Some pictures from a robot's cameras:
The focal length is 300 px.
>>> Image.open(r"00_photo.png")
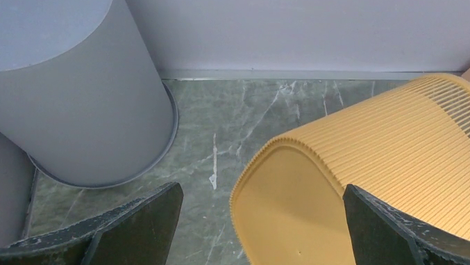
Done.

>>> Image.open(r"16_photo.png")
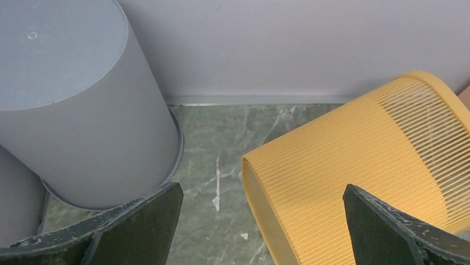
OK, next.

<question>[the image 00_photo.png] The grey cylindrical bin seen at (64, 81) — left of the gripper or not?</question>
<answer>yes</answer>
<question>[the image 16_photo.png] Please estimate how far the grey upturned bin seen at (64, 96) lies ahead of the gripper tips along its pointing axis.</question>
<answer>14.3cm</answer>
